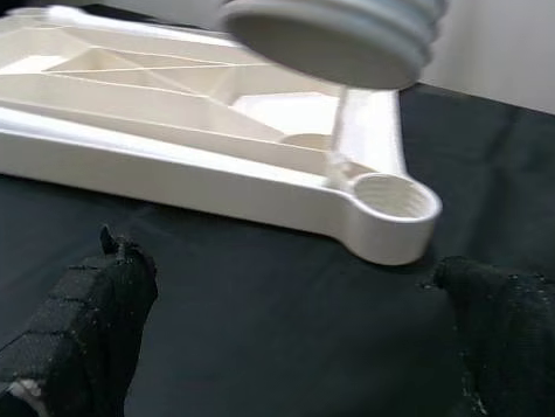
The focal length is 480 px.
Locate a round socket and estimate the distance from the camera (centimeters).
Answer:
(390, 200), 29.3 centimeters

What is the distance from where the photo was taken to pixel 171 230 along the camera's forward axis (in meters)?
0.287

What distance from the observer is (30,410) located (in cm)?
6.0

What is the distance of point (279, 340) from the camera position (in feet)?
0.723

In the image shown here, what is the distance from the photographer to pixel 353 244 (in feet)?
0.922

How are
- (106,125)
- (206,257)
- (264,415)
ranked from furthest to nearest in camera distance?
(106,125) > (206,257) > (264,415)

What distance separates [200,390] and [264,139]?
203 mm

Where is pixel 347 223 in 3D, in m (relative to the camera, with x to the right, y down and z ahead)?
(0.041, 0.009, 0.282)

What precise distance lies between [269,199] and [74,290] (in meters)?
0.220

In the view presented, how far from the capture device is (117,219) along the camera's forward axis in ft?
0.955

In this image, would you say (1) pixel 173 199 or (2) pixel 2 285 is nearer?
(2) pixel 2 285

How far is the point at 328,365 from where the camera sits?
21.1 centimetres

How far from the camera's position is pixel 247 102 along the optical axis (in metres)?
0.460

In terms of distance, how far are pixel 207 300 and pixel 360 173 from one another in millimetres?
132

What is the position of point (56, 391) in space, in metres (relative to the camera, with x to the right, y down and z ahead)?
(-0.029, 0.024, 0.062)

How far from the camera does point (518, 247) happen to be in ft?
0.990

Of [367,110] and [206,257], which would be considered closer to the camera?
[206,257]

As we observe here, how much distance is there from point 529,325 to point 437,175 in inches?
12.61
